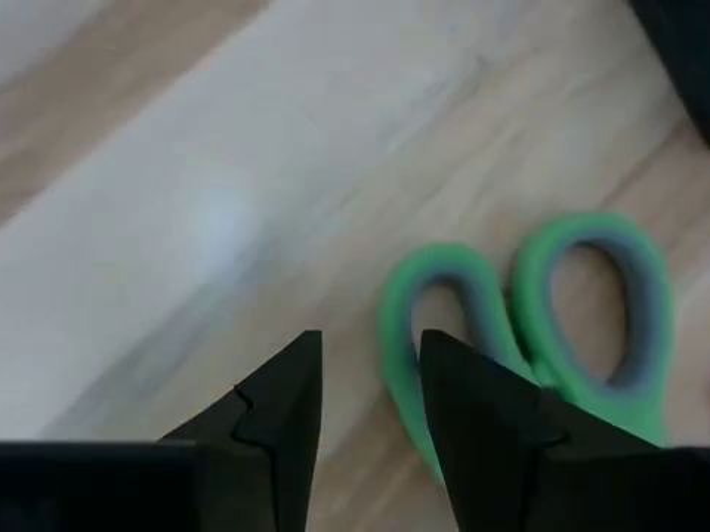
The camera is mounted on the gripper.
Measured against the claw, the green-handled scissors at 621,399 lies right.
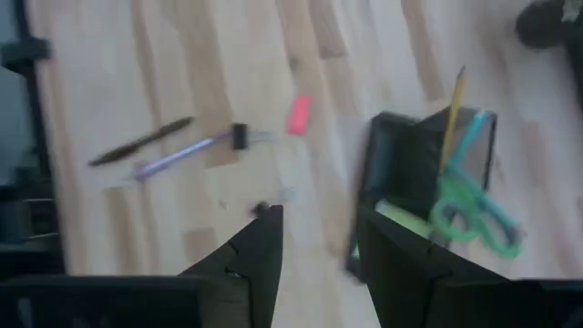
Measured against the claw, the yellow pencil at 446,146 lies right.
